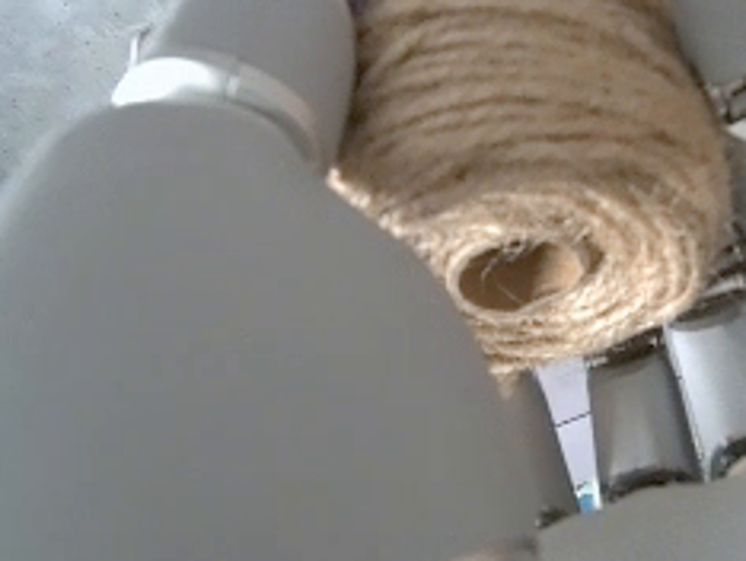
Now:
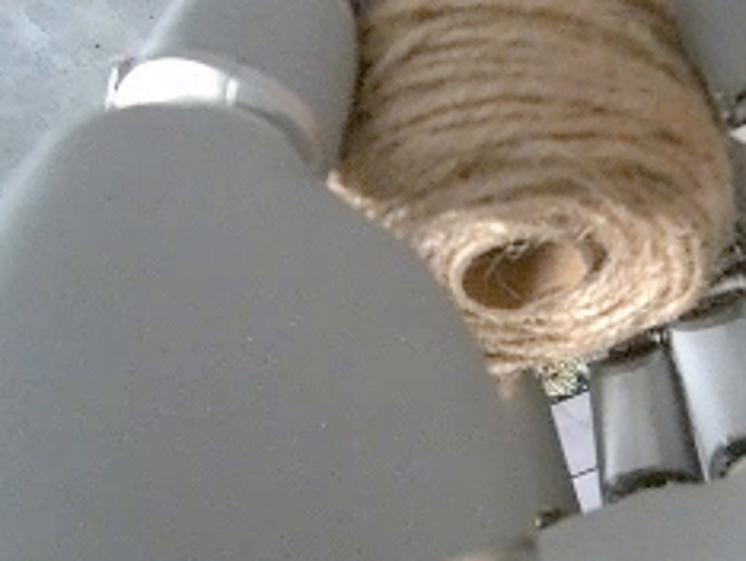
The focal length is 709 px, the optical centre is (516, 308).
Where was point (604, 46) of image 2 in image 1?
moved
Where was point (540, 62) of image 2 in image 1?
moved
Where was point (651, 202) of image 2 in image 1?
moved
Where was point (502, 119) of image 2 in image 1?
moved
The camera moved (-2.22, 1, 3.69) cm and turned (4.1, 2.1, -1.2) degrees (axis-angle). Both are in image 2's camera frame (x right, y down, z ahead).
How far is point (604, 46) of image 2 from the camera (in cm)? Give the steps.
Same point in image 1: it moved, so can't triangulate
Depth ≈ 9.5 cm
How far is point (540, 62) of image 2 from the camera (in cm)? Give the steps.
Same point in image 1: it moved, so can't triangulate
Depth ≈ 9.3 cm
